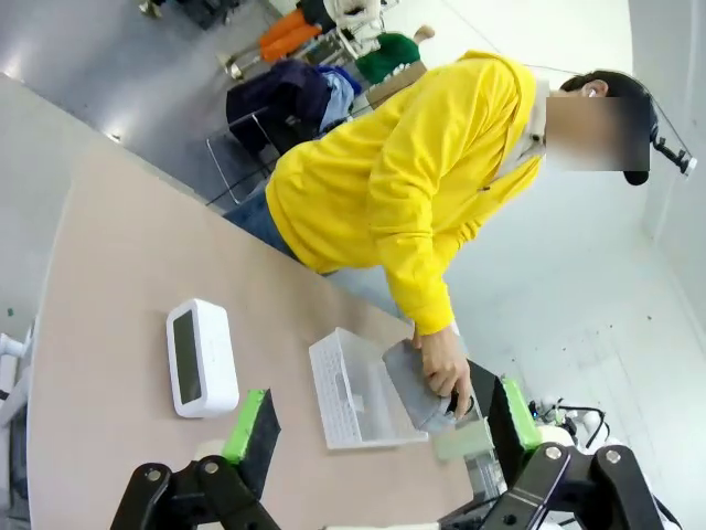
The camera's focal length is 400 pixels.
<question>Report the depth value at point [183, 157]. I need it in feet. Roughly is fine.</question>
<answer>7 feet.</answer>
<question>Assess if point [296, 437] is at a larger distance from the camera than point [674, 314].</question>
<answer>No.</answer>
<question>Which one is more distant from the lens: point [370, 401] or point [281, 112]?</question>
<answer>Point [281, 112].</answer>
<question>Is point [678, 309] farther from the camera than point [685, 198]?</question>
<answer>Yes.</answer>
